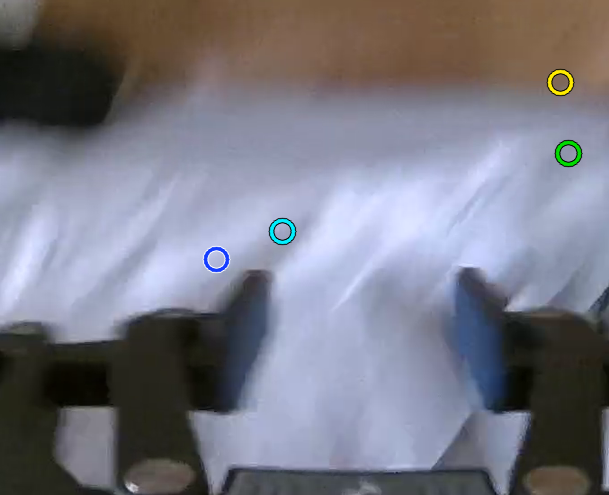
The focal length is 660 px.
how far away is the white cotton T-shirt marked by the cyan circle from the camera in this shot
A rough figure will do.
40 cm
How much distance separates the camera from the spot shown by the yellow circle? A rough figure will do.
53 cm
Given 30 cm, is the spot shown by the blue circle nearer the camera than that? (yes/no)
no
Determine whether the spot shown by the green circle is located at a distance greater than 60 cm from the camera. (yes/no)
no
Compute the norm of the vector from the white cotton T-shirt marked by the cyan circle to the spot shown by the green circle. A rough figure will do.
20 cm
